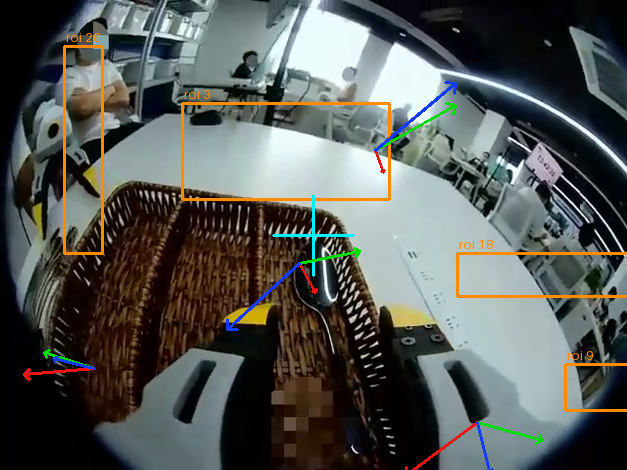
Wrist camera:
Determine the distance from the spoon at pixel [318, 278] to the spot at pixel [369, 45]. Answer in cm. 420.2
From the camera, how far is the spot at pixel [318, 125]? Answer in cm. 215.8
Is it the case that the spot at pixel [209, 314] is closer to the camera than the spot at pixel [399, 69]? Yes
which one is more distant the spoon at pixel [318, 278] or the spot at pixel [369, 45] spot at pixel [369, 45]
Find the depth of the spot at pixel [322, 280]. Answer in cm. 17.8
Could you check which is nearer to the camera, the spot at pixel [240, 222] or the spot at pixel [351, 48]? spot at pixel [240, 222]
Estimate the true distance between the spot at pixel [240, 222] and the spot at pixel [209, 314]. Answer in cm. 10.3
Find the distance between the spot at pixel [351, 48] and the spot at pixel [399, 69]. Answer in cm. 100.2
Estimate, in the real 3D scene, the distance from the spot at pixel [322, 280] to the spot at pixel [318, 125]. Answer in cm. 226.1
